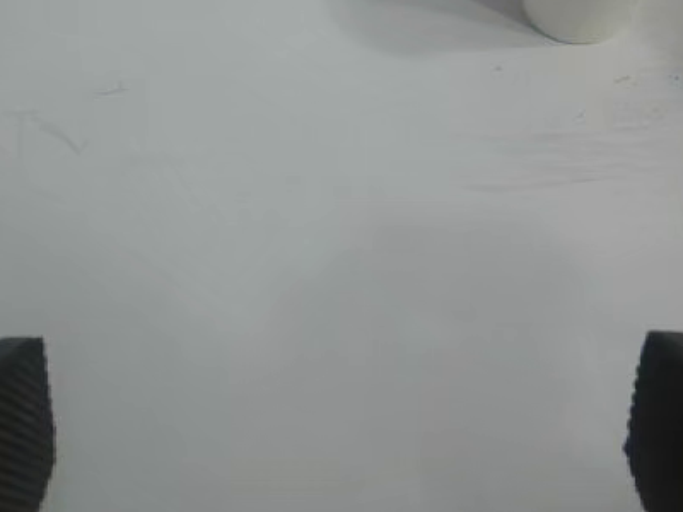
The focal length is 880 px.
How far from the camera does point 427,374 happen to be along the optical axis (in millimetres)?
372

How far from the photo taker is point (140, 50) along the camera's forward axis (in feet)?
1.484

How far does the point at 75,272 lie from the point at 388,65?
0.182 meters

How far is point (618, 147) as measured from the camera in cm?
41.7

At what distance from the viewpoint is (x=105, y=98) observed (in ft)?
1.445

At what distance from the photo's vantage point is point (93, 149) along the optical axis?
427 mm

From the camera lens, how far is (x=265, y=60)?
0.447 metres

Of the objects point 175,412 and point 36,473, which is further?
point 175,412

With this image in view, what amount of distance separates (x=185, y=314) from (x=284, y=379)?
0.053 metres

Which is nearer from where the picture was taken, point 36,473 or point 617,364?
point 36,473

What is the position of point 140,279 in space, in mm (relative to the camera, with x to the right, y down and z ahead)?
(-89, 10, 397)

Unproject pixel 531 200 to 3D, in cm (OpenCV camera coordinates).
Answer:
(8.8, -2.6, 40.6)

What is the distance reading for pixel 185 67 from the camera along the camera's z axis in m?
0.447

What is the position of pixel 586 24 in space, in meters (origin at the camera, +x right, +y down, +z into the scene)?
(0.120, -0.114, 0.426)

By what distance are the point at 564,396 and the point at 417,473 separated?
2.68 inches

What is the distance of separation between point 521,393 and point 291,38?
0.214 meters

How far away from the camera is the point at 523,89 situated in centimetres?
43.4

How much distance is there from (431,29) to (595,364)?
0.625 ft

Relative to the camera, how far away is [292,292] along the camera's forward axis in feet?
1.283

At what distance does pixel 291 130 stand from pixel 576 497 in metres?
0.208

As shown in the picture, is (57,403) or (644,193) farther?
(644,193)
